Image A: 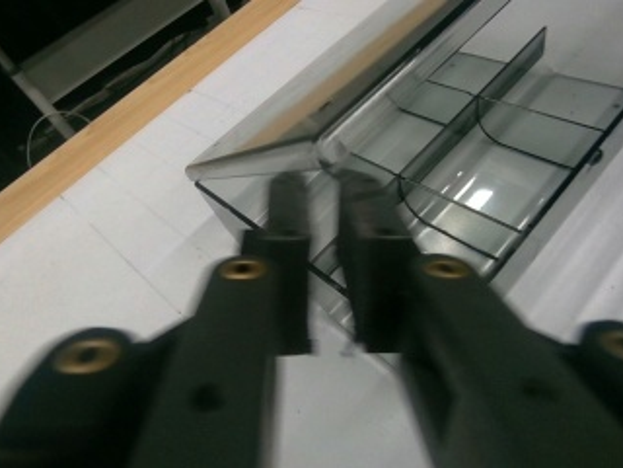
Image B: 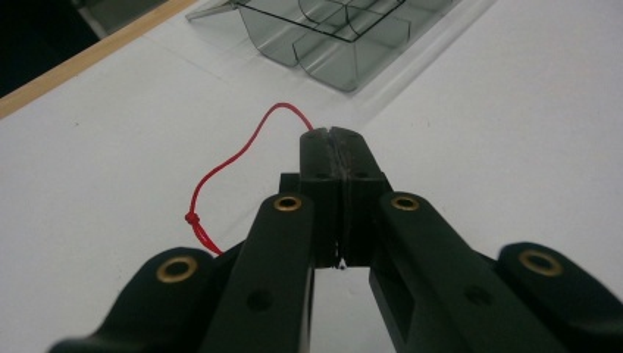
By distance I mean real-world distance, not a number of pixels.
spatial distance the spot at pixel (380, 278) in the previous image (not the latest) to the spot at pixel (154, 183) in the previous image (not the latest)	216 mm.
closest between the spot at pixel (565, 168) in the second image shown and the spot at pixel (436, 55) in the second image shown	The spot at pixel (565, 168) in the second image shown.
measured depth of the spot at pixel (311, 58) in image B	231 mm.
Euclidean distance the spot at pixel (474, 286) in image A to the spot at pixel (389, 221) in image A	24 mm.
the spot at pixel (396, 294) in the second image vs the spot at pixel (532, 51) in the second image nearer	The spot at pixel (396, 294) in the second image.
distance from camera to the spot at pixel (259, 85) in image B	256 mm.
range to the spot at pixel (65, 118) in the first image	1400 mm.
